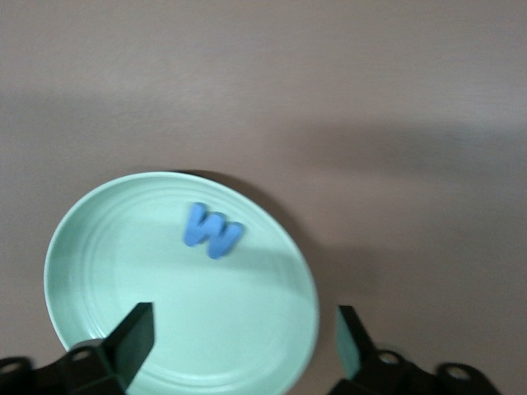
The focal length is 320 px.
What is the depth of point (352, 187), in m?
0.215
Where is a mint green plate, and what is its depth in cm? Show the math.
Location: (236, 316)
Edges: (44, 283), (313, 283)
Apparent span = 313 - 44 = 269 px
True span: about 19.3 cm
Distance from the camera = focal length * true span / apparent span = 320 * 19.3 / 269 = 23.0 cm
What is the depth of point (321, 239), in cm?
22.6
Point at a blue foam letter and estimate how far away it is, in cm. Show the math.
Location: (203, 226)
Edges: (188, 220), (233, 244)
Apparent span = sqrt((233 - 188)^2 + (244 - 220)^2) = 51 px
True span: about 3.6 cm
Distance from the camera = focal length * true span / apparent span = 320 * 3.6 / 51 = 22.6 cm
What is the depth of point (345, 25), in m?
0.191
